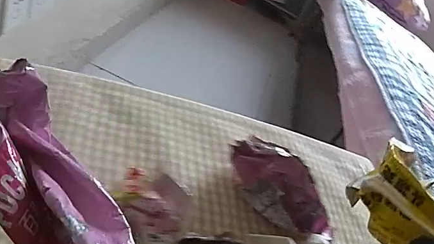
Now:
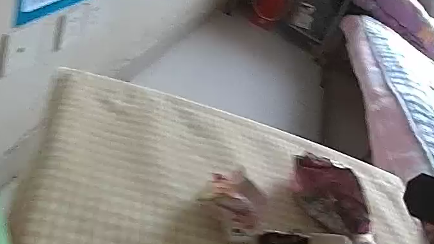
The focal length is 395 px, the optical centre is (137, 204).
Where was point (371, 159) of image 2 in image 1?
[342, 137]
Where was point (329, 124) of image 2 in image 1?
[302, 99]
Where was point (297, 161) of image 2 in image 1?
[236, 149]
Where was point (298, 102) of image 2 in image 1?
[271, 76]
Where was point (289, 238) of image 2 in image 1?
out of view
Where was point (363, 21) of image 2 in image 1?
out of view
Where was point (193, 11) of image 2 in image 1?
out of view
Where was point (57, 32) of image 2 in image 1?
out of view
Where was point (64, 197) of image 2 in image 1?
out of view
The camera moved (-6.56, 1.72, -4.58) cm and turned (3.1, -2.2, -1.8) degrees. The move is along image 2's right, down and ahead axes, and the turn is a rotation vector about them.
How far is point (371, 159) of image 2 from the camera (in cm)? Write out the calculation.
Same point in image 1: (342, 137)
Lens distortion: too large to triangulate
Depth: about 79.3 cm
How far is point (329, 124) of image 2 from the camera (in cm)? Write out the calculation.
Same point in image 1: (302, 99)
Lens distortion: too large to triangulate
Depth: about 141.1 cm
